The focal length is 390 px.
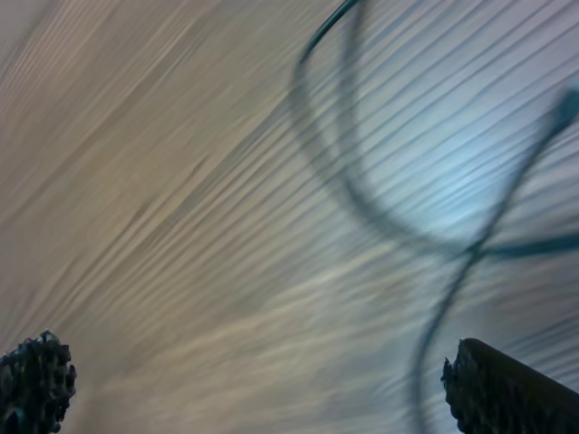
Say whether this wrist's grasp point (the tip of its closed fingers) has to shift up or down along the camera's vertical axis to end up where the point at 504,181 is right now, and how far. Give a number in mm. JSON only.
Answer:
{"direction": "up", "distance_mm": 53}

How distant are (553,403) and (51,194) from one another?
0.43 m

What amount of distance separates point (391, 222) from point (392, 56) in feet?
0.33

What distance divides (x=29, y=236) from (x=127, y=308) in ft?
0.53

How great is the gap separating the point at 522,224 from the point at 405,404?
0.12 m

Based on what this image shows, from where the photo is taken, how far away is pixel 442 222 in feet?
0.75

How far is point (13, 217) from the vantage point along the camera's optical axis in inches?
16.19

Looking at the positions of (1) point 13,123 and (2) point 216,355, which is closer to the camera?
(2) point 216,355

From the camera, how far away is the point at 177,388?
308 mm

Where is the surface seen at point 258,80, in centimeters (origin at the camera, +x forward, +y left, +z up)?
(28.0, 2.2, 9.9)

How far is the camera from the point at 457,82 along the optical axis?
0.23 m

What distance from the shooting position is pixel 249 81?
28.4 cm

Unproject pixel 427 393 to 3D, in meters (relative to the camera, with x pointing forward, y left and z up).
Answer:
(0.230, -0.080, -0.102)

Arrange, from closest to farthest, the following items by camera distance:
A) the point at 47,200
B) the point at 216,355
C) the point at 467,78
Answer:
1. the point at 467,78
2. the point at 216,355
3. the point at 47,200

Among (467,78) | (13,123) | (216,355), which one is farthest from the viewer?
(13,123)

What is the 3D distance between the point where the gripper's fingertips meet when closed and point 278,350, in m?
0.19

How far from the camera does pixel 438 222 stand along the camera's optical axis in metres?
0.23

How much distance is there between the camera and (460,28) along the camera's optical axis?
0.23 meters

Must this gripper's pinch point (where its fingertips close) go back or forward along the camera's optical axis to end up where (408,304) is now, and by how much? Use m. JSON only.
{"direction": "forward", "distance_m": 0.141}

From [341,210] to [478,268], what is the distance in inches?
3.30

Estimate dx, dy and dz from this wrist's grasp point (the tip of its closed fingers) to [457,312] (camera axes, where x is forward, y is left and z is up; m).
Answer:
(0.130, -0.100, -0.019)

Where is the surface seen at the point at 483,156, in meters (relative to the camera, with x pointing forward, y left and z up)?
(0.220, -0.106, 0.033)

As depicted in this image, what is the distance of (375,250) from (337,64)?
0.400ft

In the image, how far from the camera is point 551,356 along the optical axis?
20.6cm

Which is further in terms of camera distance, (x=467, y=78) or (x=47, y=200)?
(x=47, y=200)

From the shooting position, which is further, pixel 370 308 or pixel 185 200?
pixel 185 200

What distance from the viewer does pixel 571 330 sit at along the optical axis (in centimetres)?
20.3
